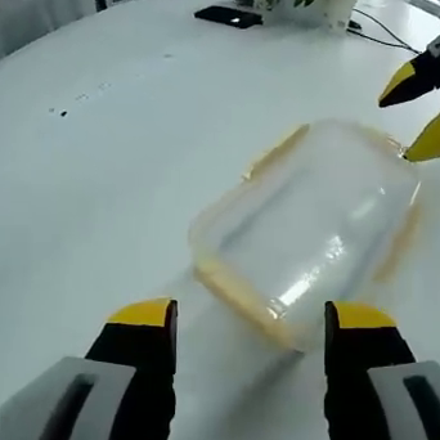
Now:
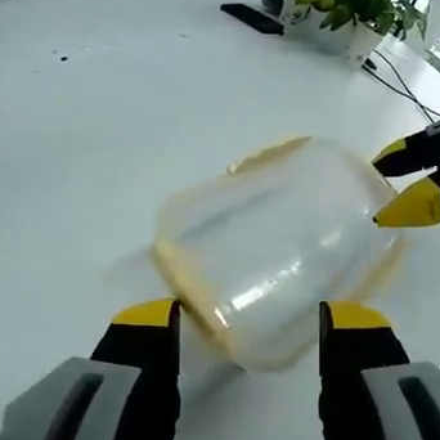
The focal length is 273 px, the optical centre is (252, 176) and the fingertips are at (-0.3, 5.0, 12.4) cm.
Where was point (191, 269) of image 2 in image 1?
[233, 278]
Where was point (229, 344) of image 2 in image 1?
[283, 333]
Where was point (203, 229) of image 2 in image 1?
[235, 238]
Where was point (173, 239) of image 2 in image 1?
[209, 255]
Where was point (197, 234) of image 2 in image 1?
[230, 244]
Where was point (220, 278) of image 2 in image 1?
[263, 278]
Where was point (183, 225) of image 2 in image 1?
[215, 240]
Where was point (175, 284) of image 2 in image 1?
[223, 296]
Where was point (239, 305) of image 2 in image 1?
[285, 296]
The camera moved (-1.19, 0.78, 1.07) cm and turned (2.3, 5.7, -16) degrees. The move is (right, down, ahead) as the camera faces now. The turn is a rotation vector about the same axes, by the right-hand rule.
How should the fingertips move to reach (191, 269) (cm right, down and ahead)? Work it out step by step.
Same point in image 1: (233, 278)
Lens distortion: too large to triangulate
Depth ~ 17.8 cm
Right of the camera ~ -4.3 cm
Down from the camera ~ 6.4 cm
Offset = (right, down, depth) - fingertips = (-4.3, 6.4, 17.8) - (-0.3, 5.0, 12.4) = (-4.0, 1.4, 5.4) cm
Between the fingers? no
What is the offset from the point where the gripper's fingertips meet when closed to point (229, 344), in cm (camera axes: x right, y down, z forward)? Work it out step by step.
Same point in image 1: (283, 333)
Lens distortion: too large to triangulate
Depth ~ 15.6 cm
Right of the camera ~ -1.5 cm
Down from the camera ~ 11.1 cm
Offset = (right, down, depth) - fingertips = (-1.5, 11.1, 15.6) - (-0.3, 5.0, 12.4) = (-1.2, 6.1, 3.2) cm
Between the fingers? no
